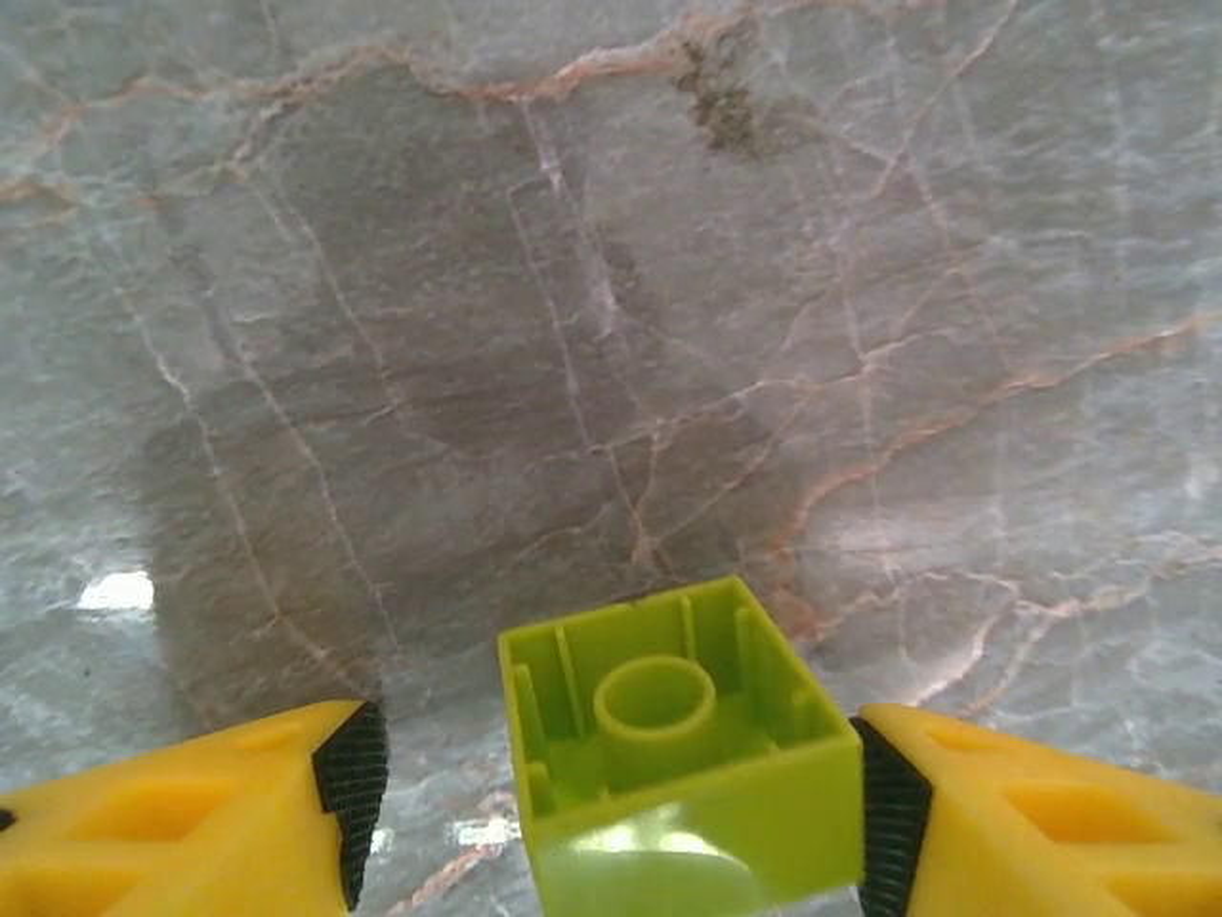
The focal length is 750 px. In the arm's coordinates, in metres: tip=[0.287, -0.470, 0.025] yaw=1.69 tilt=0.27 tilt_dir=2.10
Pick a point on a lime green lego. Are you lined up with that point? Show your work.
Lime green lego: pixel (690, 763)
Spot straight below the gripper: (611, 738)
Gap right in the image: about 0.004 m
Gap up in the image: about 0.011 m, after correcting for the viewing angle (in raw pixels, the point is below the landing spot)
Image right, in the arm's axes = (cos(yaw), sin(yaw)) = (cos(1.69), sin(1.69)) = (-0.119, 0.993)
Image up, in the arm's axes = (-sin(yaw), cos(yaw)) = (-0.993, -0.119)
Move = gap right * image right + gap up * image up = 0.004 * (-0.119, 0.993) + 0.011 * (-0.993, -0.119) = (-0.011, 0.003) m
New position = tip + move = (0.287, -0.470) + (-0.011, 0.003) = (0.276, -0.467) m
Length of the move = sqrt((-0.011)^2 + 0.003^2) = 0.011 m
Lined up (within 0.02 m)? 0.011 < 0.02, so yes
